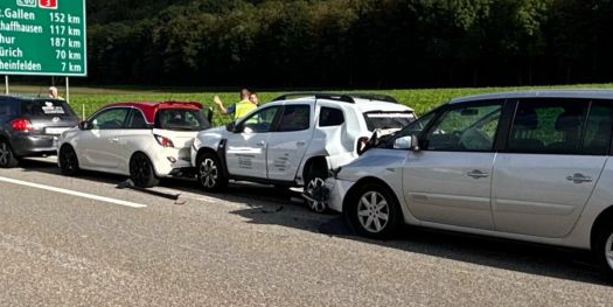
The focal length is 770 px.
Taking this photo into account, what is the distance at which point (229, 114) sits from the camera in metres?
16.1

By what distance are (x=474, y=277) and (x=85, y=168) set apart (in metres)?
9.70

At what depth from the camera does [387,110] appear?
11105 mm

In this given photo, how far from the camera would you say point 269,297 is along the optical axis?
589 cm

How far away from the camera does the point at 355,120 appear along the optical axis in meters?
10.8

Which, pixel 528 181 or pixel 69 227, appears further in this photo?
pixel 69 227

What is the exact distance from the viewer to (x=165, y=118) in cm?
1340

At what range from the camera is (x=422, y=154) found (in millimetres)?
8066

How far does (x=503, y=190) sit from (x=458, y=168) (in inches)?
22.2

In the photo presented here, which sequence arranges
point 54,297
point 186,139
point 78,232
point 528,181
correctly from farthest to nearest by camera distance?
point 186,139, point 78,232, point 528,181, point 54,297

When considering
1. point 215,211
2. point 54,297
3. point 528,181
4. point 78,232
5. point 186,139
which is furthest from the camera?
point 186,139

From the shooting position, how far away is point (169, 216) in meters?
9.87

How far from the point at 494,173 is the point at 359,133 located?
11.7ft

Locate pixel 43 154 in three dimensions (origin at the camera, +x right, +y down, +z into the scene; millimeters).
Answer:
(-5568, 24, 16154)

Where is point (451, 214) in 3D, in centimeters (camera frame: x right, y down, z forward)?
(146, 61, 776)

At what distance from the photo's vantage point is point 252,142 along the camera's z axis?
11.9m

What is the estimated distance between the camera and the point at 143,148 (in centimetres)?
1302

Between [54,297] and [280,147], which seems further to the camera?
[280,147]

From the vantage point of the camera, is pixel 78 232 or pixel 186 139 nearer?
pixel 78 232

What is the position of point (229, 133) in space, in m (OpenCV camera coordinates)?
(-1.24, -0.32, 12.36)

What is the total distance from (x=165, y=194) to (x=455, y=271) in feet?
20.8

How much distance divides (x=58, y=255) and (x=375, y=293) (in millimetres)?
3185

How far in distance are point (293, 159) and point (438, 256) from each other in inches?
161
